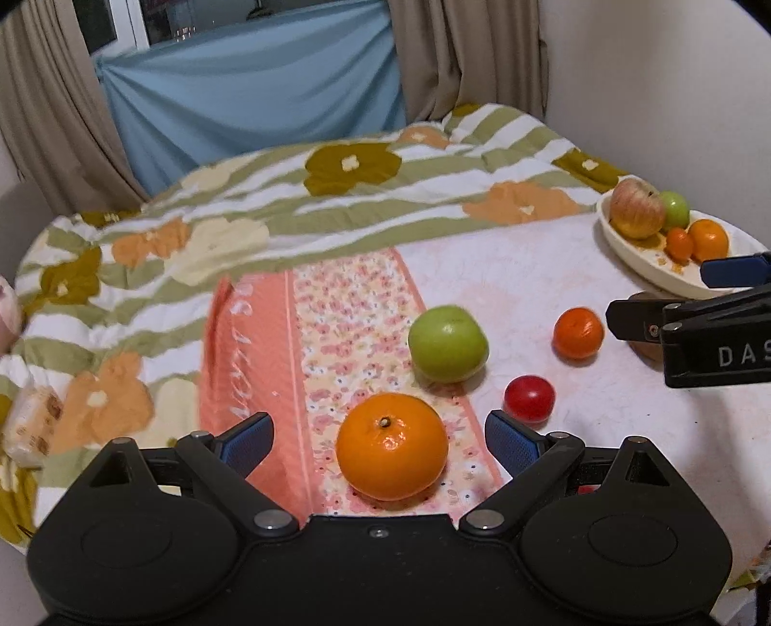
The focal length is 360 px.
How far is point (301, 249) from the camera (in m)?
0.71
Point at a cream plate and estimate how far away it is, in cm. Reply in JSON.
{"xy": [657, 268], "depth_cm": 25.6}
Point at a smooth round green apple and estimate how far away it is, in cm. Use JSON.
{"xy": [448, 344], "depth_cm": 21.9}
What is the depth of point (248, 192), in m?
0.91
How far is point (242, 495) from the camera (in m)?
0.07
